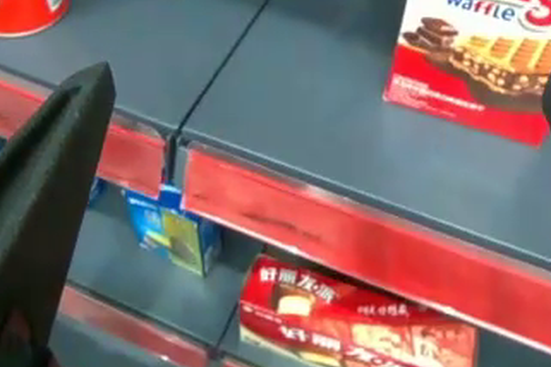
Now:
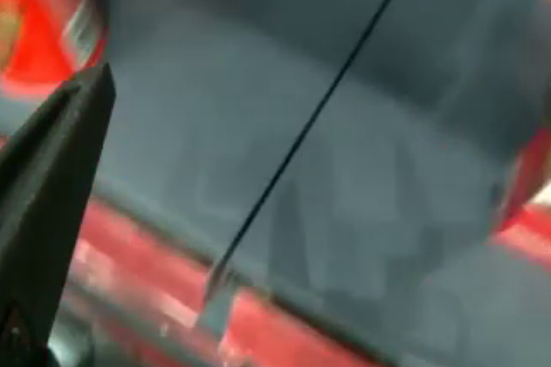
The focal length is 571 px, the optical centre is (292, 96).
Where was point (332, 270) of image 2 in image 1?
[262, 130]
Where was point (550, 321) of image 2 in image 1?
[429, 149]
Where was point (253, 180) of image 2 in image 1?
[196, 80]
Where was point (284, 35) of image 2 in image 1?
out of view
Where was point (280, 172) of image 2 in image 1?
[217, 76]
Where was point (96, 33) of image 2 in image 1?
out of view
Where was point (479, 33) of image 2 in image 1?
out of view
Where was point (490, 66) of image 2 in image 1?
out of view
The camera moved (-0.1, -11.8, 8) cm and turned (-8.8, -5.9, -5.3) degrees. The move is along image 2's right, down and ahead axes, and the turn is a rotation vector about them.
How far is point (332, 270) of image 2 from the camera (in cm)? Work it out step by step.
Same point in image 1: (262, 130)
Lens distortion: small
With the camera's turn undone = (262, 130) rotated by (8.8, 5.9, 5.3) degrees = (322, 42)
Disparity in y = 42 - 270 = -228 px
Pixels from centre = 42 - 96 = -54 px
Depth = (focal length * move down - pixels from centre * move ahead) / disparity = (571 * (-11.8) - (-54) * 8) / (-228) = (-6737.8 - (-432)) / (-228) = -6305.8 / (-228) = 27.7 cm
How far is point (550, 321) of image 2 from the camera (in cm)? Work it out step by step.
Same point in image 1: (429, 149)
Lens distortion: small
With the camera's turn undone = (429, 149) rotated by (8.8, 5.9, 5.3) degrees = (491, 77)
Disparity in y = 77 - 321 = -244 px
Pixels from centre = 77 - 96 = -19 px
Depth = (focal length * move down - pixels from centre * move ahead) / disparity = (571 * (-11.8) - (-19) * 8) / (-244) = (-6737.8 - (-152)) / (-244) = -6585.8 / (-244) = 27.0 cm
